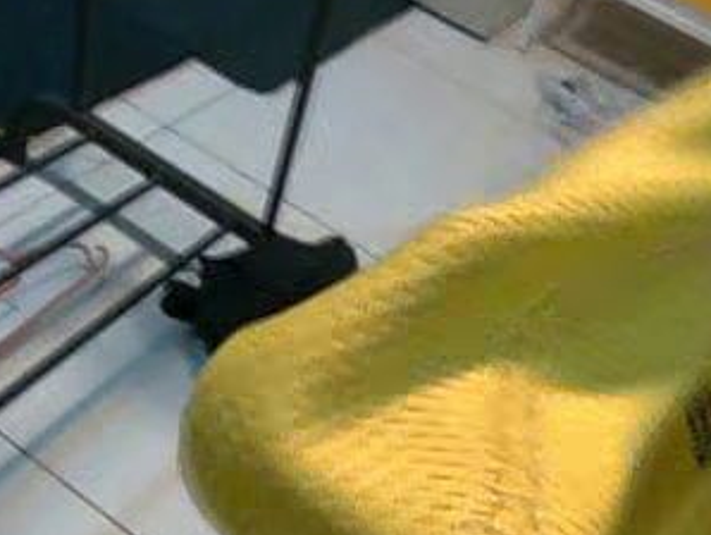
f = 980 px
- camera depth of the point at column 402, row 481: 7.3 cm
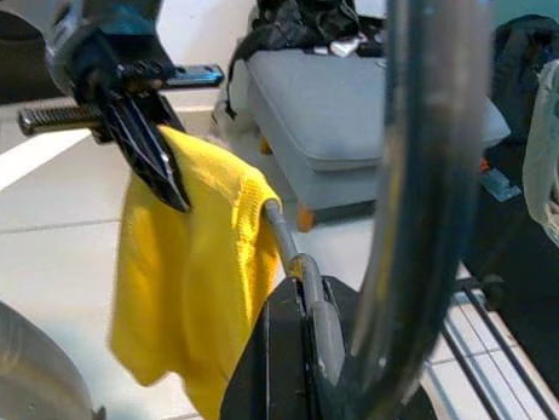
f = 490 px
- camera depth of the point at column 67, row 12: 26.3 cm
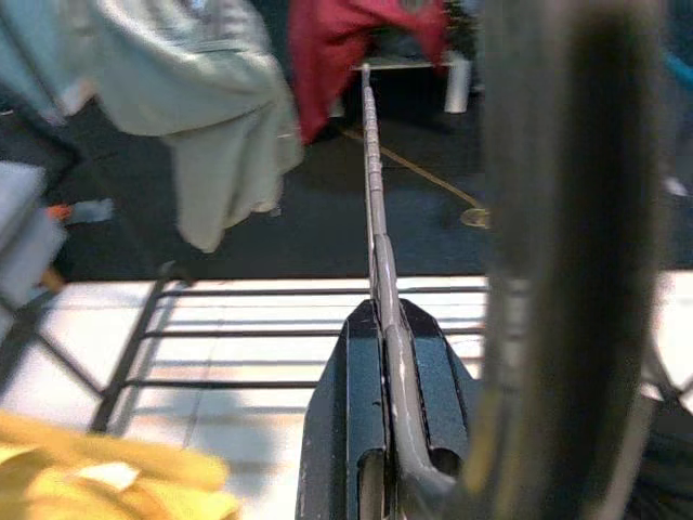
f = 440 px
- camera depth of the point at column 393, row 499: 6.5 cm
